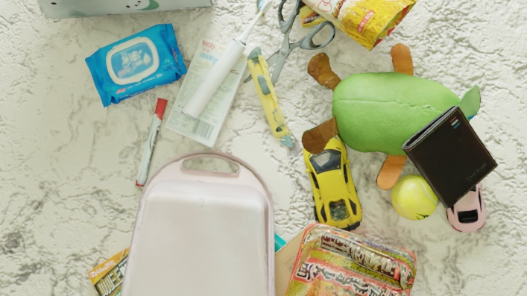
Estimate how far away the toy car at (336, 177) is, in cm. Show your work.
Edges: (329, 140), (352, 230)
Real size: about 13.9 cm
Size in pixels = sqrt((352 - 329)^2 + (230 - 140)^2) = 93 px
Focal length: about 680 px
Distance = focal length * real size / size in pixels = 680 * 13.9 / 93 = 101.6 cm
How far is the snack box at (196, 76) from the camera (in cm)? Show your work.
Edges: (226, 44), (187, 137)
Real size: about 16.0 cm
Size in pixels = sqrt((226 - 187)^2 + (137 - 44)^2) = 101 px
Distance = focal length * real size / size in pixels = 680 * 16.0 / 101 = 107.7 cm
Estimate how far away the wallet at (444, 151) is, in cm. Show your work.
Edges: (428, 124), (474, 187)
Real size: about 10.9 cm
Size in pixels = sqrt((474 - 428)^2 + (187 - 124)^2) = 78 px
Distance = focal length * real size / size in pixels = 680 * 10.9 / 78 = 95.0 cm
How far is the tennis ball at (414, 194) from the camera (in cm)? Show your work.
Edges: (390, 198), (438, 198)
Real size: about 6.9 cm
Size in pixels = 438 - 390 = 48 px
Distance = focal length * real size / size in pixels = 680 * 6.9 / 48 = 97.8 cm
